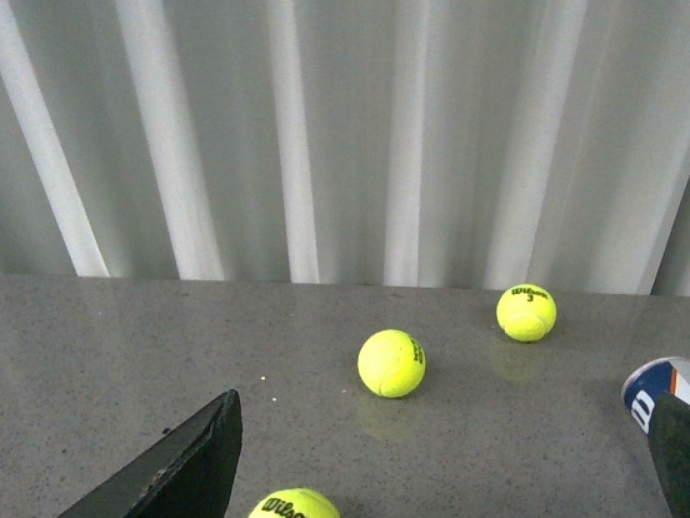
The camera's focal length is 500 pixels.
Should you shift left or right to be lined up with the can? right
How far ahead of the fingertips, along the gripper's axis, is the can (meters)? Number only. 0.259
